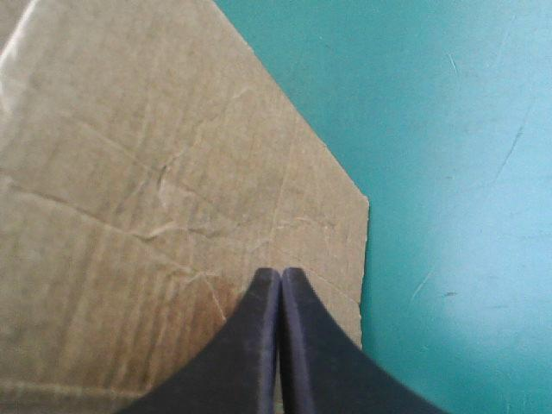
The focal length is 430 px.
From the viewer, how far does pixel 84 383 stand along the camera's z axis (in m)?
0.082

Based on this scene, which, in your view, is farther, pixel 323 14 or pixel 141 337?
pixel 323 14

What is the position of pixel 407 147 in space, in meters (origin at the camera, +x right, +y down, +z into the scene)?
(0.070, -0.021, 0.226)

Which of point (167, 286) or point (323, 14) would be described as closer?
point (167, 286)

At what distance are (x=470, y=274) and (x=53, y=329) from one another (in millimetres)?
172

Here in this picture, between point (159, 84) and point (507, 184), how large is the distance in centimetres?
16.6

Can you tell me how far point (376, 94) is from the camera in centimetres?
24.4

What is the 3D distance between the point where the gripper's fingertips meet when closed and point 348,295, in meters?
0.080

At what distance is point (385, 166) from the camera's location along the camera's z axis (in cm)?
22.8

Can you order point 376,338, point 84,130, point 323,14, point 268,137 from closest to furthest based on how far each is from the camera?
point 84,130
point 268,137
point 376,338
point 323,14

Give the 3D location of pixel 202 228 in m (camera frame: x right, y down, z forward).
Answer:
(-0.019, 0.011, 0.112)

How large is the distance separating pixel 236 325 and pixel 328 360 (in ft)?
0.069

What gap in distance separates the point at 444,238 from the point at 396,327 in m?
0.047

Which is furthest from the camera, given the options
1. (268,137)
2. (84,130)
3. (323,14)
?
(323,14)

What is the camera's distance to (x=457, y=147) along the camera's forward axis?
213 mm

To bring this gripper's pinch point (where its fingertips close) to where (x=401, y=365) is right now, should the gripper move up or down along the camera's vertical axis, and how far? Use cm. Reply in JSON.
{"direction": "down", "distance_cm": 4.8}

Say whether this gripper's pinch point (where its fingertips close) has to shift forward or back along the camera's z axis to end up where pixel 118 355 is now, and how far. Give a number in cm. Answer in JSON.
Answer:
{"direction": "back", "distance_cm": 3.4}

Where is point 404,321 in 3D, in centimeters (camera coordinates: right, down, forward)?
(6.0, 6.2, 19.9)

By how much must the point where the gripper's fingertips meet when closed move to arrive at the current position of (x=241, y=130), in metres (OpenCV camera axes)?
(-0.012, -0.049, 0.006)

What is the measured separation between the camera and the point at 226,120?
12.3cm

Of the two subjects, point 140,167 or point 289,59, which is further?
point 289,59

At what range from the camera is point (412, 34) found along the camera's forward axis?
24.4 centimetres

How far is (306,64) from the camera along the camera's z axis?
275 millimetres

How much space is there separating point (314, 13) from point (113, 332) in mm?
252

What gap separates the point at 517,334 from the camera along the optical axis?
176 millimetres

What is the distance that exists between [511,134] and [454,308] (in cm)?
8.5

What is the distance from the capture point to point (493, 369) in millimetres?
176
